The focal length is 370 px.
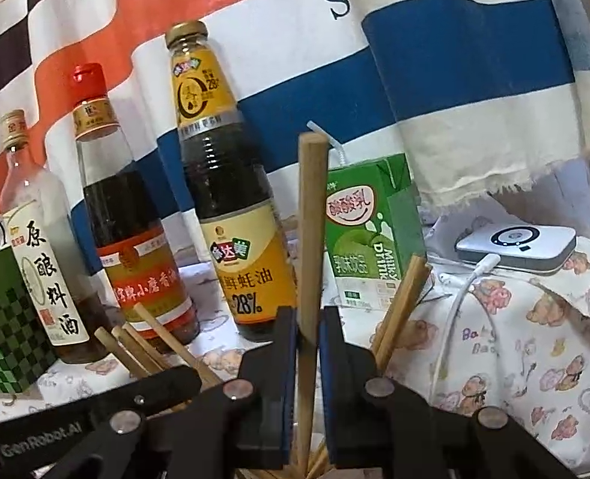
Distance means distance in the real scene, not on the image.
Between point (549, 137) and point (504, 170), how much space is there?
0.196ft

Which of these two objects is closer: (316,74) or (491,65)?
(491,65)

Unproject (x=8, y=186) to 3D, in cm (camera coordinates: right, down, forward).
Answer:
(-27.4, -4.6, 27.1)

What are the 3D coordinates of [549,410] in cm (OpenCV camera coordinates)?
(23.3, 16.3, 25.4)

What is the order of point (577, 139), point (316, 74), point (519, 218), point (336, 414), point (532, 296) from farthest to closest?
point (519, 218)
point (316, 74)
point (532, 296)
point (577, 139)
point (336, 414)

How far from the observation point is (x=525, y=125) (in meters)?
0.183

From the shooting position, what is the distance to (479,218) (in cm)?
31.8

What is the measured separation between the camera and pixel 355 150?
0.281 meters

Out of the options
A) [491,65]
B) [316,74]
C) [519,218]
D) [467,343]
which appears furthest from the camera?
[519,218]

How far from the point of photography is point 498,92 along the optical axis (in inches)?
6.66

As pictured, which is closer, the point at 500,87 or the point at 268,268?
the point at 500,87

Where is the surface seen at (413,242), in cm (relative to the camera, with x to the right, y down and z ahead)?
(8.2, 0.3, 24.7)

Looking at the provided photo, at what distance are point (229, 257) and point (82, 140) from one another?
0.163 m

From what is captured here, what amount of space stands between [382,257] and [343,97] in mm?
127

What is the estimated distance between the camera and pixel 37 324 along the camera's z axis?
1.014 ft

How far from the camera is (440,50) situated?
164 millimetres

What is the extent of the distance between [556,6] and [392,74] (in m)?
0.132

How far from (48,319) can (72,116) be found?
19.3 centimetres

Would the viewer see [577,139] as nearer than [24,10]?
Yes

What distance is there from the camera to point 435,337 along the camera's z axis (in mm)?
241

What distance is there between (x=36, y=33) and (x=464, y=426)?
1.382 feet

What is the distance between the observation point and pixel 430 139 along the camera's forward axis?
0.596 ft

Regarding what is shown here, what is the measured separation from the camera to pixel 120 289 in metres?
0.277
